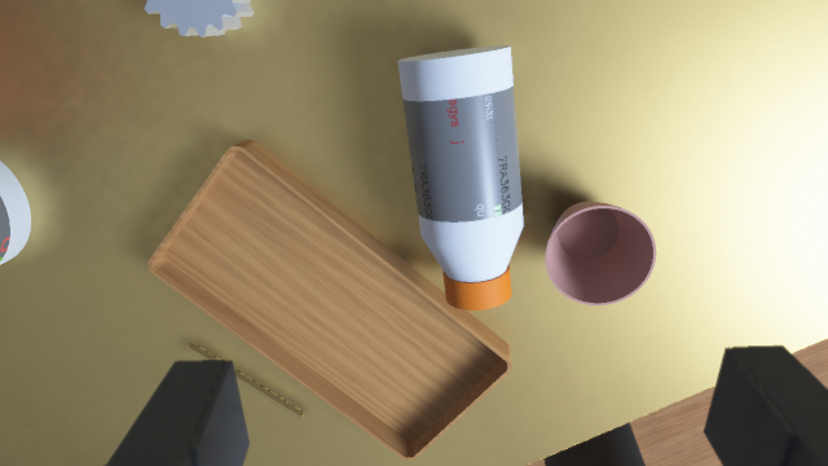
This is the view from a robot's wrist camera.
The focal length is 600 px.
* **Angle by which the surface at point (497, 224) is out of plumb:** 59 deg
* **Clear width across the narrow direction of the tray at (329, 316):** 79 millimetres
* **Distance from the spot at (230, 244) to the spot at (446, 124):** 136 millimetres
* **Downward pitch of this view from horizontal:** 69 deg
